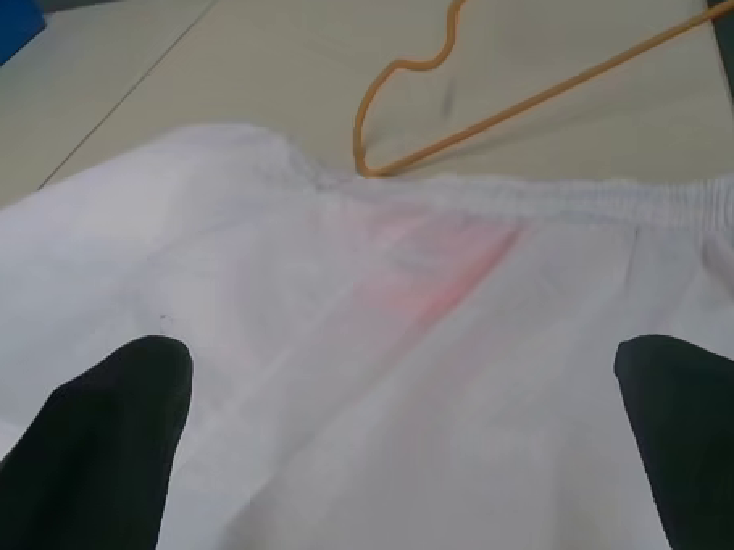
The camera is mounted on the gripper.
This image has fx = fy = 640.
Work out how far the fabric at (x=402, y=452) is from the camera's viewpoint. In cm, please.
approx. 18.8cm
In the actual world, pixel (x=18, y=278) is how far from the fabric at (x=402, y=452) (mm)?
approx. 209mm
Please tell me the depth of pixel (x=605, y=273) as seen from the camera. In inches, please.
approx. 8.7in
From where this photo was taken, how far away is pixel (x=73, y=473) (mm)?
approx. 64mm
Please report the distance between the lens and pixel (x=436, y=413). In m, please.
approx. 0.194m
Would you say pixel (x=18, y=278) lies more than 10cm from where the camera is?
yes
